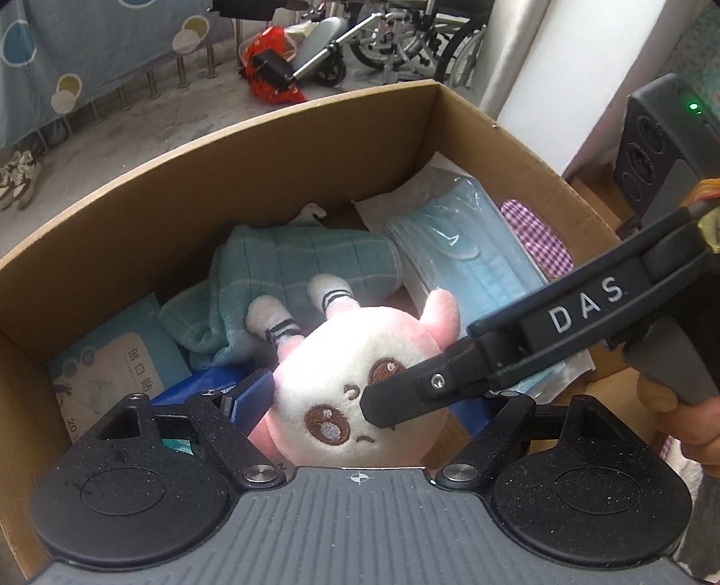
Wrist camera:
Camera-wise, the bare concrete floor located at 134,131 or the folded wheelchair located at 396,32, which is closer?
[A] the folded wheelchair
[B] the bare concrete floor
[A] the folded wheelchair
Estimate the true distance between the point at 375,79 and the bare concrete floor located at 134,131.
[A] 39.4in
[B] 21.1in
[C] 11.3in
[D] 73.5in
[A] 39.4in
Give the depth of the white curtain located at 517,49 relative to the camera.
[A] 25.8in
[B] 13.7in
[A] 25.8in
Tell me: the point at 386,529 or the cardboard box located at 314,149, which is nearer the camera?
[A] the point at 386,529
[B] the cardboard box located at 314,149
[A] the point at 386,529
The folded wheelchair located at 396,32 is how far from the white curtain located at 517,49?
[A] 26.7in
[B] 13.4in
[B] 13.4in
